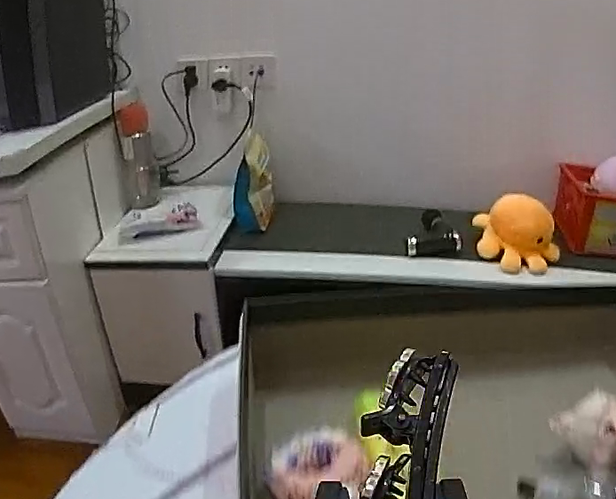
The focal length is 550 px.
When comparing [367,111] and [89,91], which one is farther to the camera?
[367,111]

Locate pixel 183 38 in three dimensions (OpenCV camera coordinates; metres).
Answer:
(-0.321, -0.539, 1.288)

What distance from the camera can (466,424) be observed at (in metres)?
0.307

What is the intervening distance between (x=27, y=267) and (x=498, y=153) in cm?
111.5

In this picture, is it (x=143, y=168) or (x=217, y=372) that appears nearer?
(x=217, y=372)

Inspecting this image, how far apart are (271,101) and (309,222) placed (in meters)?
0.326

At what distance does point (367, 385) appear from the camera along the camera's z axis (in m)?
0.341

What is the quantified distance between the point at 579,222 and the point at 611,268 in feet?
0.424

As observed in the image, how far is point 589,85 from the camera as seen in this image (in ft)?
3.967

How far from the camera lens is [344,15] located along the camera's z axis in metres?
1.226

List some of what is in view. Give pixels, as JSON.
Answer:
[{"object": "shallow dark box", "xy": [255, 341]}]

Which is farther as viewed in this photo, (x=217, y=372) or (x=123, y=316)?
(x=123, y=316)

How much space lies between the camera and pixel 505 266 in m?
1.088

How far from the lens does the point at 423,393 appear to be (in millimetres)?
120

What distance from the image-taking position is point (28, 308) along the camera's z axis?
103.4 centimetres

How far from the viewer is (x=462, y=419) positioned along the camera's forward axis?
0.309 meters

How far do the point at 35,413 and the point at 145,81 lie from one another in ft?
2.851

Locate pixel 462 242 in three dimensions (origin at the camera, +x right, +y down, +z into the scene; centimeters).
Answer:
(34.4, -2.1, 120.3)
